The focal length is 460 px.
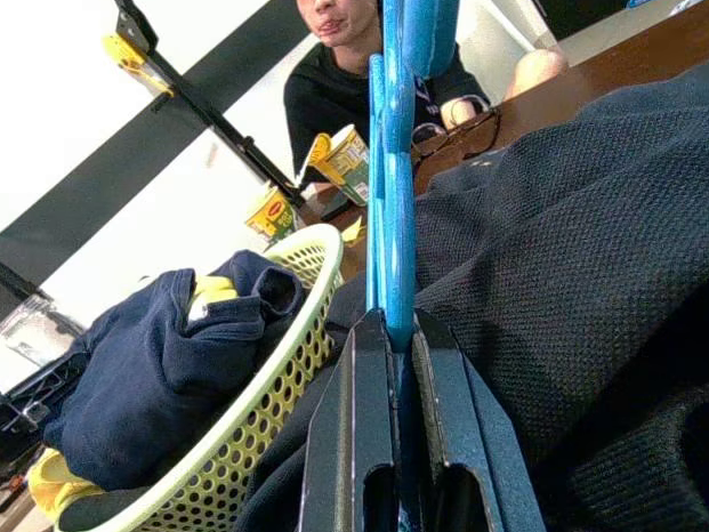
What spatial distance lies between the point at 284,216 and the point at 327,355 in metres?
0.58

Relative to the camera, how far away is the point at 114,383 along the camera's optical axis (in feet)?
0.97

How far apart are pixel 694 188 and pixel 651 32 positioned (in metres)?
0.41

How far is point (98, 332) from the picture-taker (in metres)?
0.39

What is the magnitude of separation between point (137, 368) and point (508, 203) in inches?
9.84

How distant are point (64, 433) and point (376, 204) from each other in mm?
283

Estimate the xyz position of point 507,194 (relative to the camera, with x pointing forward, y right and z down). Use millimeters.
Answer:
(146, 49, -23)

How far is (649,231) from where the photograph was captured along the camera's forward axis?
0.09m

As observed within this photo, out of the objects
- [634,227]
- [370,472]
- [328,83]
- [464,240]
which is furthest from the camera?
[328,83]

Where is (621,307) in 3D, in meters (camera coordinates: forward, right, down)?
(0.086, 0.050, 0.008)

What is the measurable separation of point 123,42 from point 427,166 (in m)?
0.66

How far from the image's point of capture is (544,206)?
0.13m

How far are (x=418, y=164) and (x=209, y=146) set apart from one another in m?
0.62

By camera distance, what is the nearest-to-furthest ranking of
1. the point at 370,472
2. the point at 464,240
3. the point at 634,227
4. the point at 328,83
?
the point at 370,472 → the point at 634,227 → the point at 464,240 → the point at 328,83

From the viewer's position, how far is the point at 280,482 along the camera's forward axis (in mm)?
170

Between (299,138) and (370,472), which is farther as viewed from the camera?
(299,138)

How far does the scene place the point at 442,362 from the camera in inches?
3.27

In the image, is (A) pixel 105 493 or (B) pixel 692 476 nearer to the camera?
(B) pixel 692 476

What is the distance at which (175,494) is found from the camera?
0.23 metres

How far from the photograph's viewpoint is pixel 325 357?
280 mm

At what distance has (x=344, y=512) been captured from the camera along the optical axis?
6.1 cm

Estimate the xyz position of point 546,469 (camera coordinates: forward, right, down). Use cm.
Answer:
(9.6, 4.0, 4.2)

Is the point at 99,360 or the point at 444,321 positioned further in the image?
the point at 99,360
